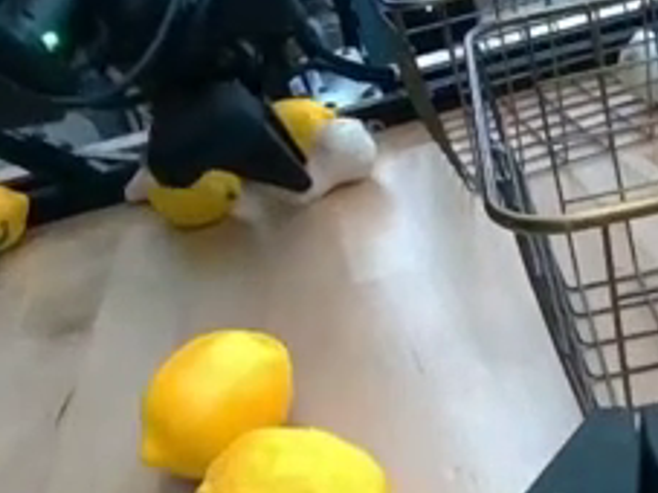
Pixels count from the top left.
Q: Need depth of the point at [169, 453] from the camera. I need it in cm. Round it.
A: 36 centimeters.
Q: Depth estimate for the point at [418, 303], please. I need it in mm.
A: 461 millimeters.
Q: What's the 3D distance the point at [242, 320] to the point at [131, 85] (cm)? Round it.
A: 14 centimeters.
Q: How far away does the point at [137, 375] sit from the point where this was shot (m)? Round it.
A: 0.48 meters.
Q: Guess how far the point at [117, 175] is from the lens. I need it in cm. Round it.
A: 74 centimeters.
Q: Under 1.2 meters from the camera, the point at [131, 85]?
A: Yes.
